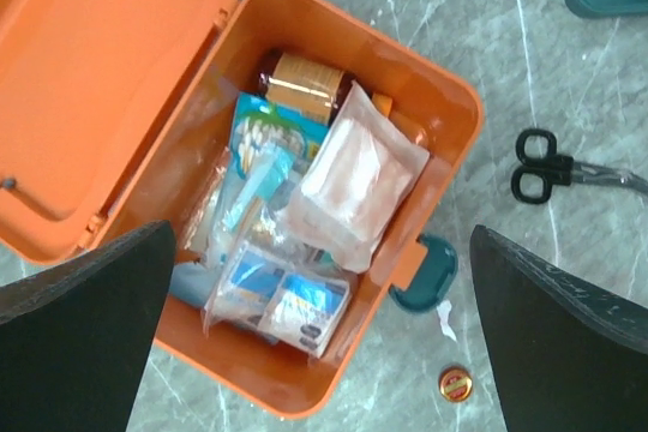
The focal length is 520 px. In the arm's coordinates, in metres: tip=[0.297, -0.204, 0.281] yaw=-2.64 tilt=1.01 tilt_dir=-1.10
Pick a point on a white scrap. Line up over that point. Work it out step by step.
White scrap: at (443, 322)
Where the gripper would land: (319, 236)
Gap right in the image: about 0.100 m
Gap up in the image: about -0.067 m
Image right, in the arm's axes = (cos(yaw), sin(yaw)) = (cos(-2.64), sin(-2.64)) = (-0.877, -0.481)
Image up, in the arm's axes = (-sin(yaw), cos(yaw)) = (0.481, -0.877)
Move = gap right * image right + gap up * image up = 0.100 * (-0.877, -0.481) + (-0.067) * (0.481, -0.877) = (-0.120, 0.011) m
New position = tip + move = (0.297, -0.204) + (-0.120, 0.011) = (0.177, -0.193) m
Distance to move = sqrt((-0.120)^2 + 0.011^2) = 0.121 m
Lined up to begin with (within 0.02 m)? 0.121 >= 0.02, so no
